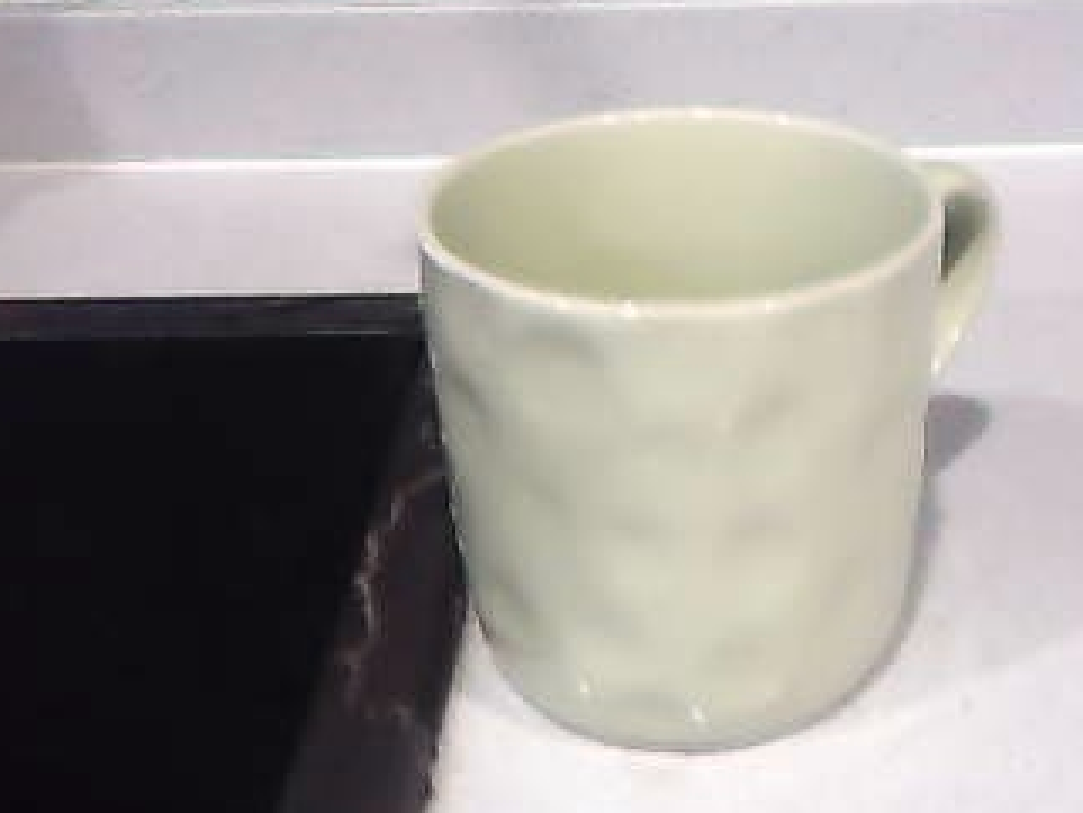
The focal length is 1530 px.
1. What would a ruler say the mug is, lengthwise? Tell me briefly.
Best guess, 13.0 centimetres.
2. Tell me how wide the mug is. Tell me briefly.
Close to 8.6 centimetres.
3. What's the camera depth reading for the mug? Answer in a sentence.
It's 23.4 centimetres away.
